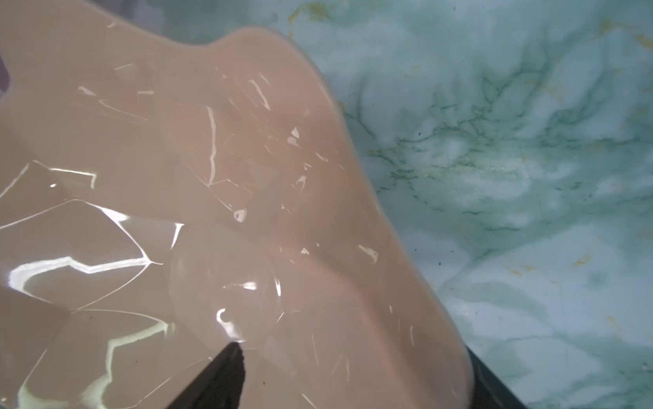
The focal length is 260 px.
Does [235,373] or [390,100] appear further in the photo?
[390,100]

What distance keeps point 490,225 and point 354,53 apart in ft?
0.339

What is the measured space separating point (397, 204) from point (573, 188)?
0.260 ft

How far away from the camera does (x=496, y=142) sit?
0.120m

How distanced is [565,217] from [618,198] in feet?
0.071

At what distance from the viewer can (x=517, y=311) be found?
0.129 meters

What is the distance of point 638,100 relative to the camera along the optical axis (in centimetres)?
10.6

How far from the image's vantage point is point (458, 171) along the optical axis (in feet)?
0.413

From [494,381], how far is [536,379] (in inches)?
3.62

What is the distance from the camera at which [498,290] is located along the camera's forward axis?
0.130m

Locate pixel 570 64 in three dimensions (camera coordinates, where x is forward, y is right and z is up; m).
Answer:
(0.109, 0.106, 0.057)

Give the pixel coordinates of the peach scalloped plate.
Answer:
[192, 181]

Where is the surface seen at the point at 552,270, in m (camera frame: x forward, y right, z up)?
(0.123, 0.110, -0.030)

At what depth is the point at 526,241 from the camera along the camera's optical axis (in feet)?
0.406

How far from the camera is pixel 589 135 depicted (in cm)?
11.2

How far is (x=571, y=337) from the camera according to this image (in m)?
0.125

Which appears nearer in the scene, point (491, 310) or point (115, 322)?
point (491, 310)

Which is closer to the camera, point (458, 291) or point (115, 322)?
point (458, 291)
